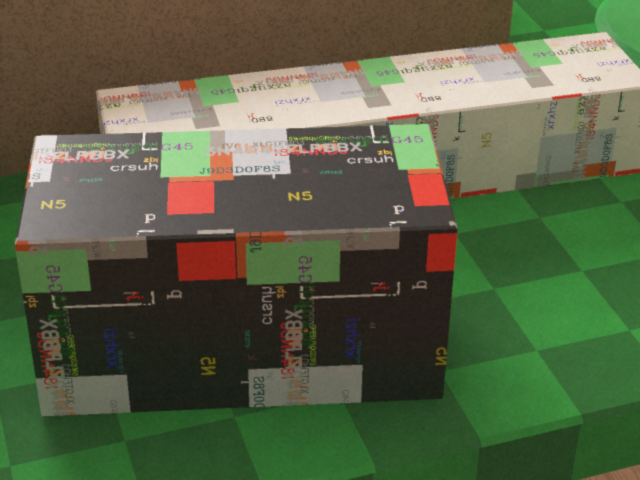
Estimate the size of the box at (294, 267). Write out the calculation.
True size ≈ 12.6 cm
Edges: (20, 276), (454, 263)
Apparent size = √((454 - 20)² + (276 - 263)²) = 434 px
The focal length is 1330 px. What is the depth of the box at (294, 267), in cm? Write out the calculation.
Depth = focal length × true size / apparent size = 1330 × 12.6 / 434 = 38.6 cm
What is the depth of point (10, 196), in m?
0.517
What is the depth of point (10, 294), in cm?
46.8
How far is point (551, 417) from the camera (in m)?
0.421
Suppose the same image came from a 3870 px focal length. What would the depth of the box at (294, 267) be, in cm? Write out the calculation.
Depth = focal length × true size / apparent size = 3870 × 12.6 / 434 = 112.4 cm
